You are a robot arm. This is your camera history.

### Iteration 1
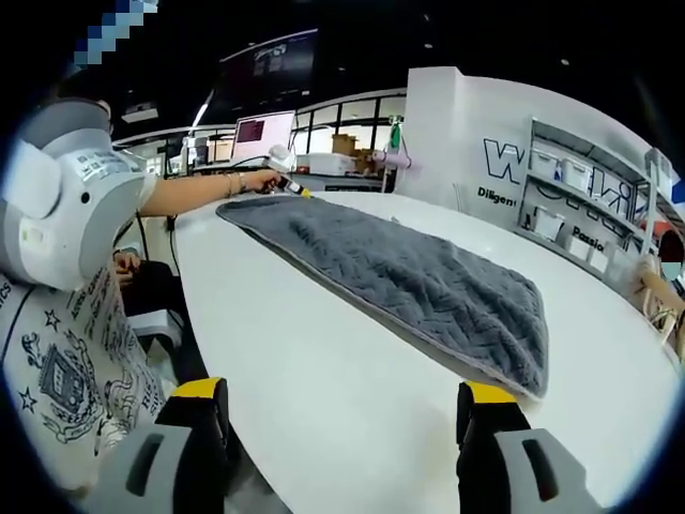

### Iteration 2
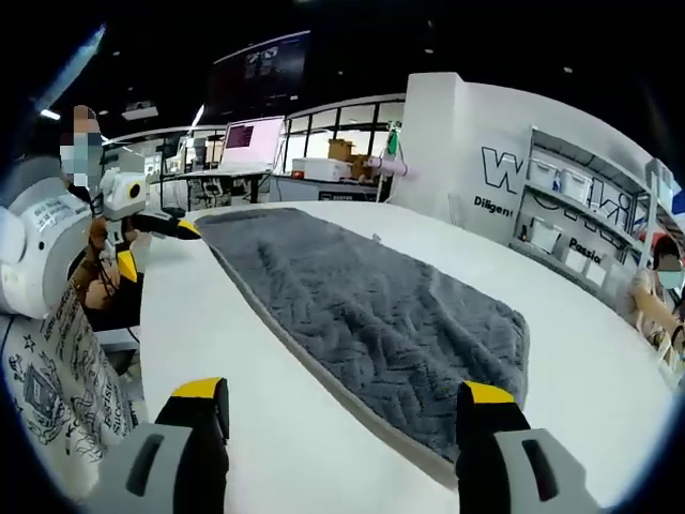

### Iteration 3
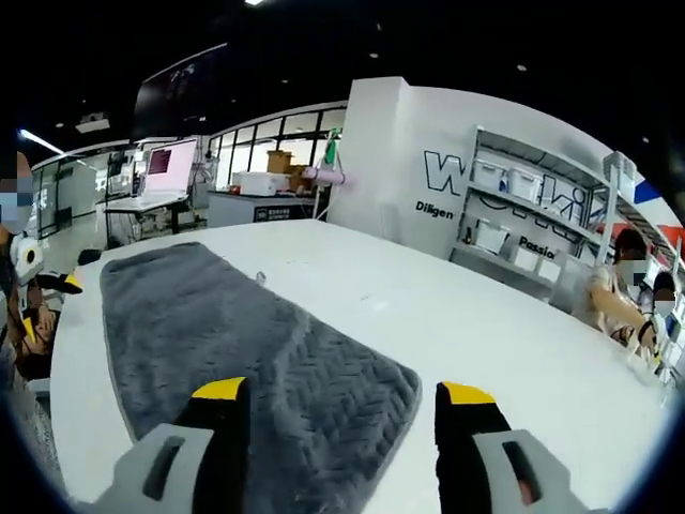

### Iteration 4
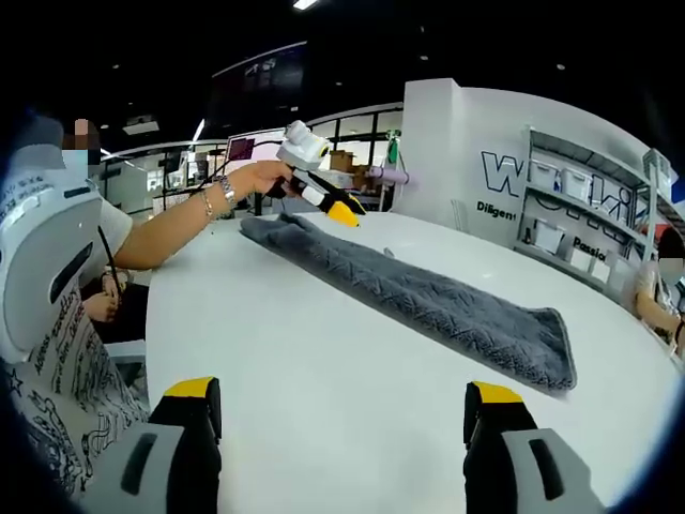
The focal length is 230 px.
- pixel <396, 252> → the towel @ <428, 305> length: 28.4 cm.
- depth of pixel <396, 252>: 51.9 cm.
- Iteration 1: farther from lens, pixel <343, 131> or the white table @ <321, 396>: Pixel <343, 131>.
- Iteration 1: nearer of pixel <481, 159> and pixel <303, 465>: Pixel <303, 465>.
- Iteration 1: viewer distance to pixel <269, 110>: 84.4 cm.
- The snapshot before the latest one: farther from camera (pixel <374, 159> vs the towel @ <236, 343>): Pixel <374, 159>.
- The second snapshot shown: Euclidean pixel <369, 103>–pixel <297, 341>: 455.2 cm.
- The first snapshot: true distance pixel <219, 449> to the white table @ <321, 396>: 8.8 cm.
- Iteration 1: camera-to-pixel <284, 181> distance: 59.6 cm.
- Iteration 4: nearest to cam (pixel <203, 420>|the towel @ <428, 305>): Pixel <203, 420>.
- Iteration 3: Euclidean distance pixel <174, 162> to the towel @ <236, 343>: 88.4 cm.
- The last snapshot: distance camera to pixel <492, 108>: 170.1 cm.
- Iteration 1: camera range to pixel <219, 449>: 5.0 cm.
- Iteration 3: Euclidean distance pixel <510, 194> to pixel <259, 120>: 518.5 cm.
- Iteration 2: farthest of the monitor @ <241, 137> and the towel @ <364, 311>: The monitor.
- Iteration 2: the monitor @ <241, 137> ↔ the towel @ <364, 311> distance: 102.1 cm.
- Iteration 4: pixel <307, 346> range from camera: 20.2 cm.
